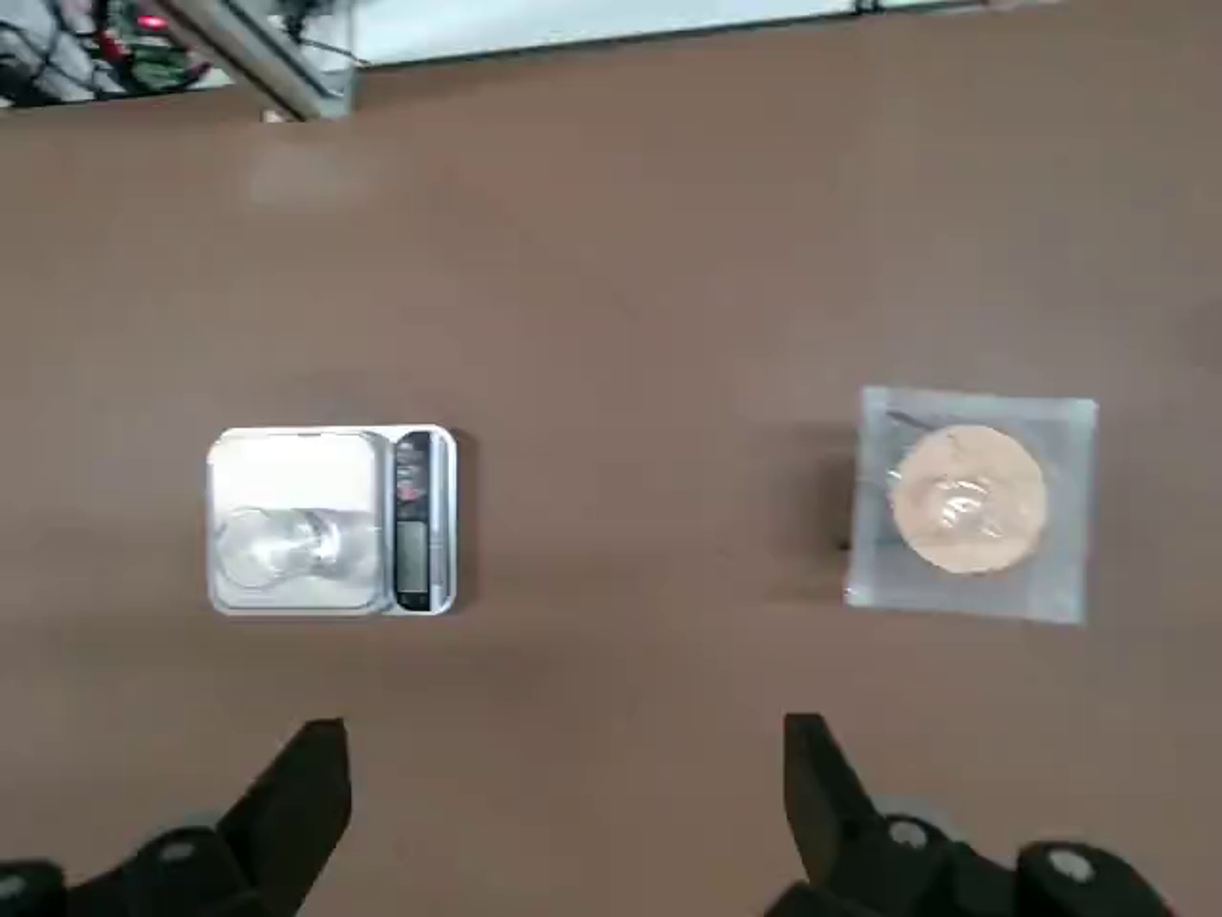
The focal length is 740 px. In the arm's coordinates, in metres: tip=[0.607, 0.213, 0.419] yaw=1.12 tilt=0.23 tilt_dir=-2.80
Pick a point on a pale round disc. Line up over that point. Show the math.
Pale round disc: pixel (969, 495)
Spot straight below the gripper: (693, 555)
Offset right in the image ≈ 0.161 m
Offset up in the image ≈ 0.044 m
Image right, in the arm's axes = (cos(yaw), sin(yaw)) = (cos(1.12), sin(1.12)) = (0.436, 0.900)
Image up, in the arm's axes = (-sin(yaw), cos(yaw)) = (-0.900, 0.436)
Move = offset right × image right + offset up × image up = 0.161 × (0.436, 0.900) + 0.044 × (-0.900, 0.436) = (0.031, 0.164) m
New position = tip + move = (0.607, 0.213) + (0.031, 0.164) = (0.638, 0.377) m
Distance to move = √(0.031² + 0.164²) = 0.167 m
Already lined up (within 0.02 m)? 0.167 ≥ 0.02, so no
